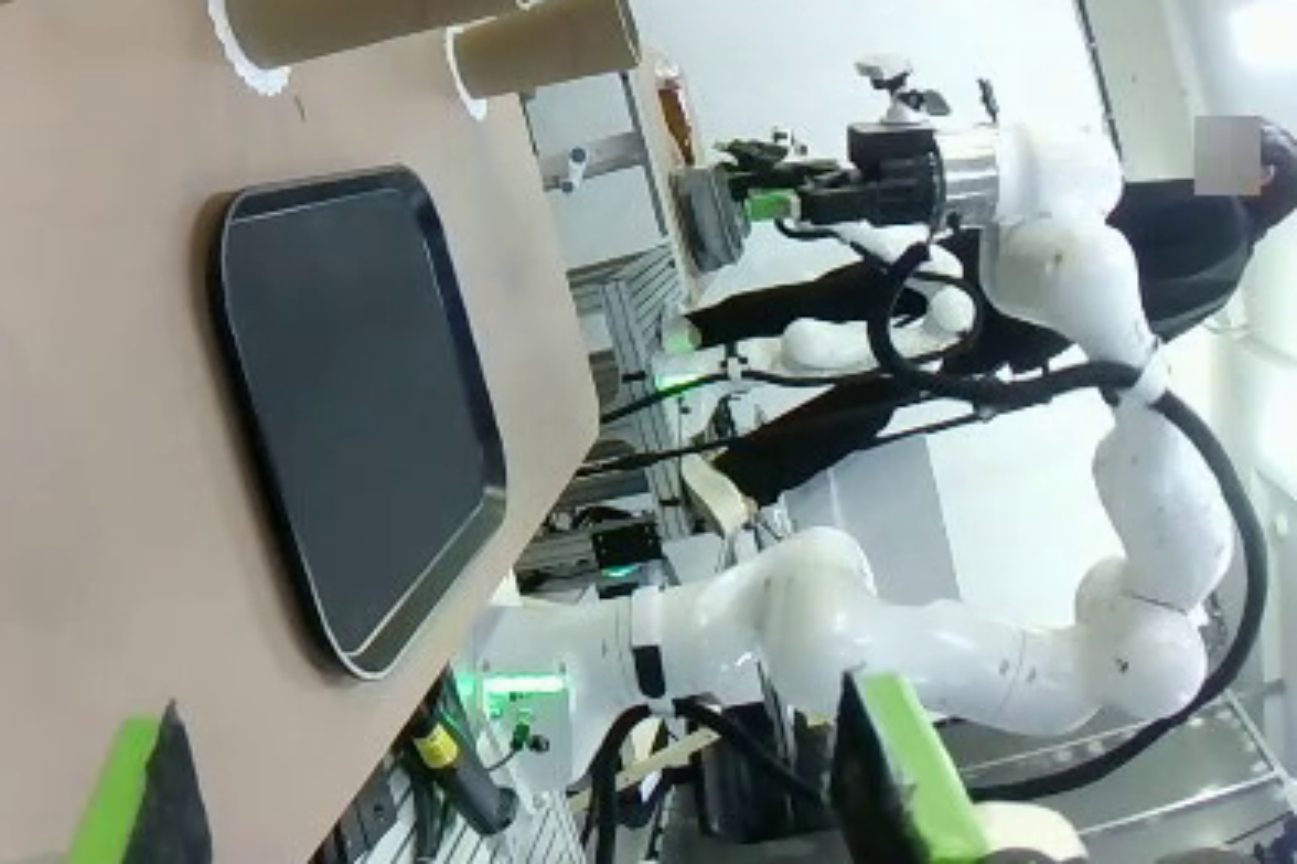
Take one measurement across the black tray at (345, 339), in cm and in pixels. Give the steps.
True span ≈ 26.1 cm
Opposite edges: (302, 183), (424, 616)
Apparent span = √((424 − 302)² + (616 − 183)²) = 450 px
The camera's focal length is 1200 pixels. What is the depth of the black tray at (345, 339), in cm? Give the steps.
Depth = focal length × true span / apparent span = 1200 × 26.1 / 450 = 69.6 cm
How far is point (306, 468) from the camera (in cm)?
60.3
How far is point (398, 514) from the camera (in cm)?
70.9
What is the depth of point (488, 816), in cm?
96.3
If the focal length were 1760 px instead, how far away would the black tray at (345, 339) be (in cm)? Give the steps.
Depth = focal length × true span / apparent span = 1760 × 26.1 / 450 = 102.1 cm
